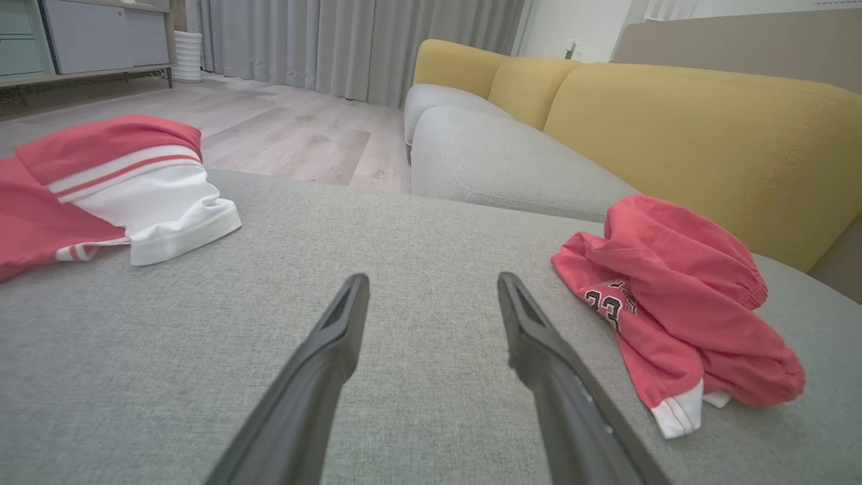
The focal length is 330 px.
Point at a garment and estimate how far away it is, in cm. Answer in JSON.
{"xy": [665, 277], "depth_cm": 21.2}
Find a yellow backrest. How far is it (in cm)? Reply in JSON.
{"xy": [735, 143], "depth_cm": 68.5}
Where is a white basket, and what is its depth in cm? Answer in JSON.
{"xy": [186, 71], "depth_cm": 252.7}
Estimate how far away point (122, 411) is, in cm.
14.4
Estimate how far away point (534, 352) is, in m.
0.079
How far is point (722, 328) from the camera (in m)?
0.202
